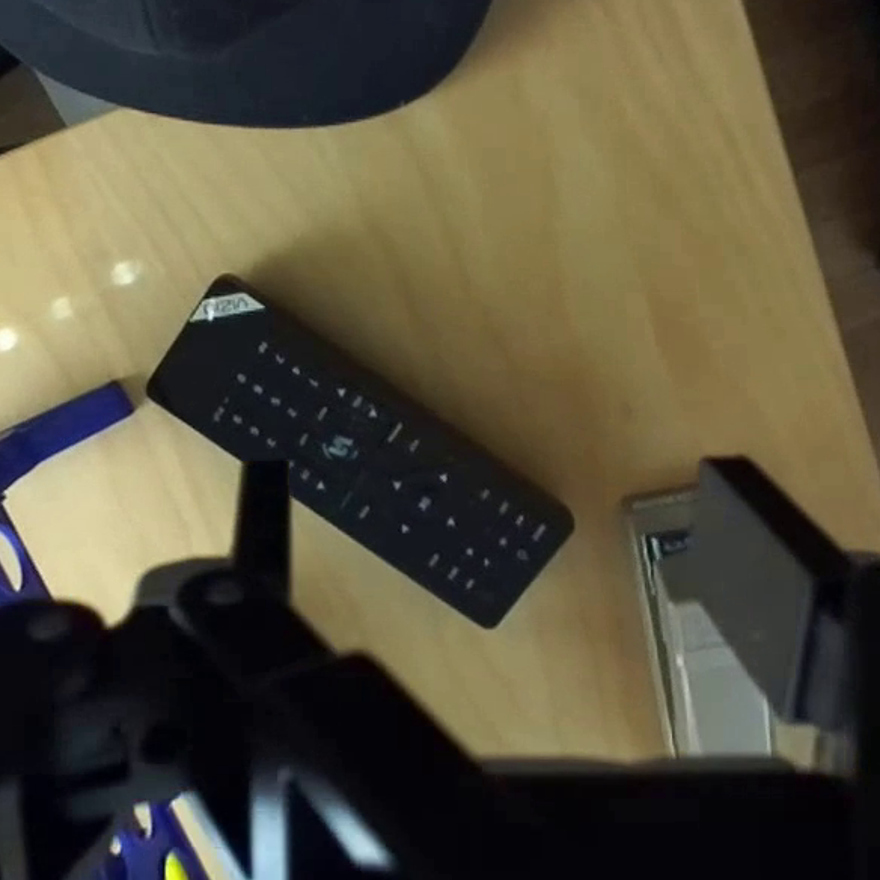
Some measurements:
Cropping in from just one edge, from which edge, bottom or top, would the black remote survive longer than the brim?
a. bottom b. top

b. top

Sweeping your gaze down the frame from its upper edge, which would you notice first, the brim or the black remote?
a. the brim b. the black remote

a. the brim

